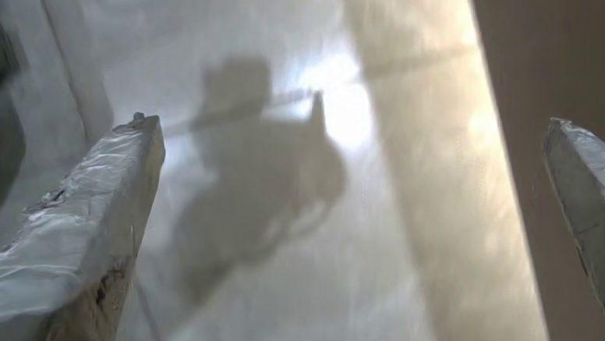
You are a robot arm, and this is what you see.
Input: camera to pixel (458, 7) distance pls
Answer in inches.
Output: 22.6 in
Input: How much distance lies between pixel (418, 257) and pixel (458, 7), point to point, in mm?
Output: 298 mm
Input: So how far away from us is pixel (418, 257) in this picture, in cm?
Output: 60.7 cm
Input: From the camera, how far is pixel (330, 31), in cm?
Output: 57.5 cm
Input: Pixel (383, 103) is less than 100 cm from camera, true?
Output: Yes
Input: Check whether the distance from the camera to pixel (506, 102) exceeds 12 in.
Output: Yes
